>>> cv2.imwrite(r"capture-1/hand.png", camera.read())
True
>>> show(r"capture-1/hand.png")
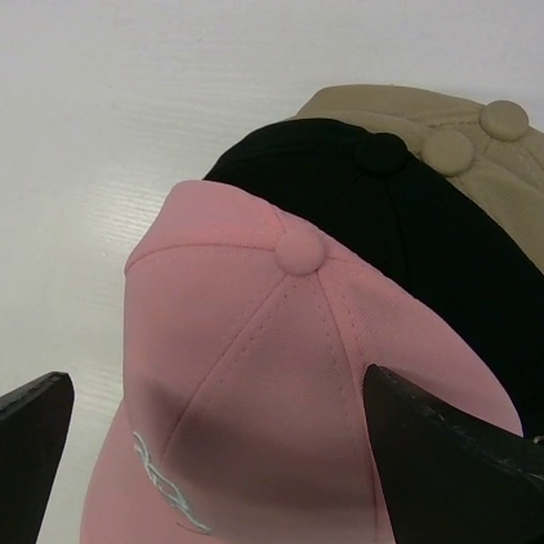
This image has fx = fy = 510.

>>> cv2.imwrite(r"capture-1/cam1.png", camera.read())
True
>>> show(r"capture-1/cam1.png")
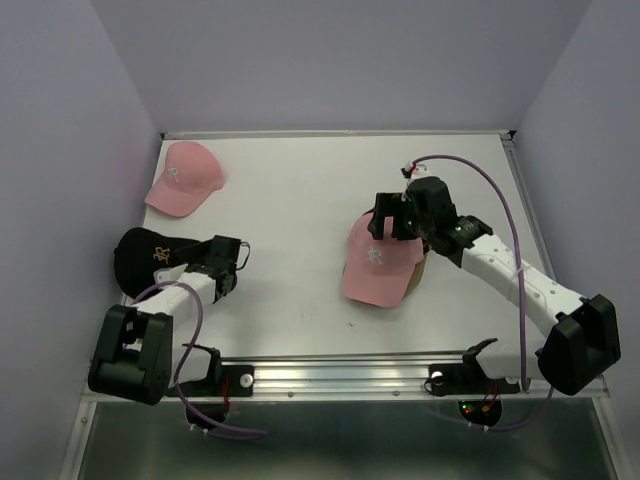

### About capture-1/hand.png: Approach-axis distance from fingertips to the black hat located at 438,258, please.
1.6 inches

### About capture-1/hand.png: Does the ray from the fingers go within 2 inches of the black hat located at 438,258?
No

